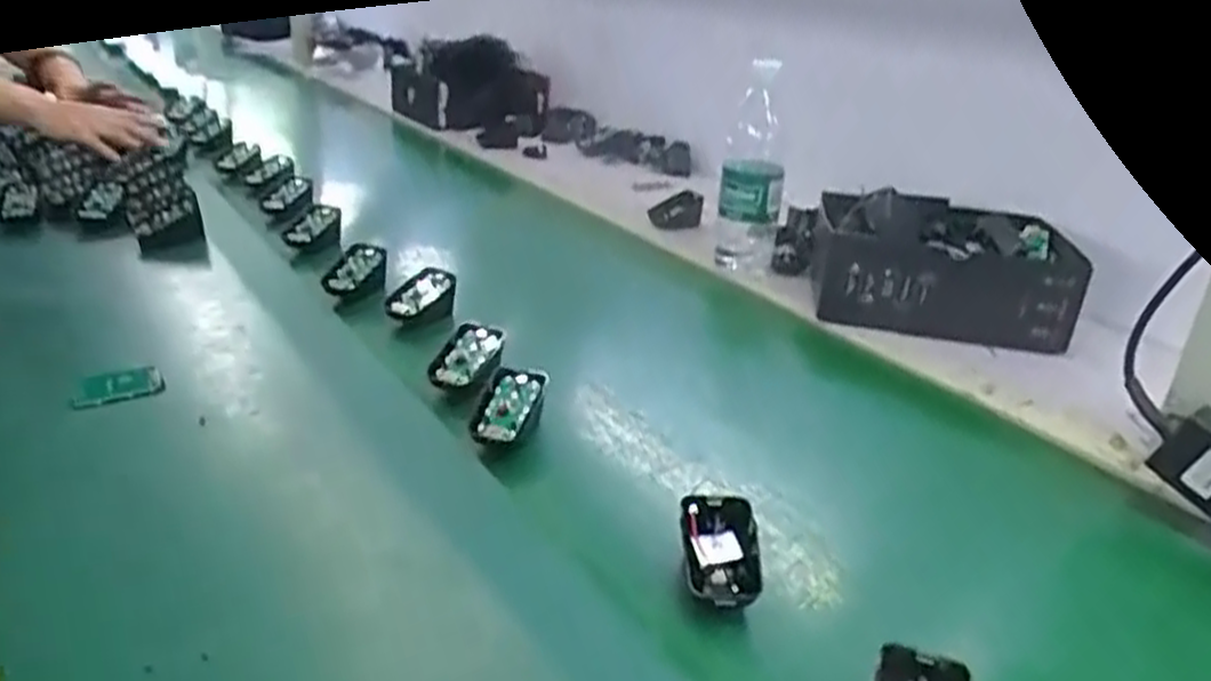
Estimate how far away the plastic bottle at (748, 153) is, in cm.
95.7
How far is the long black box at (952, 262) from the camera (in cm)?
89.8
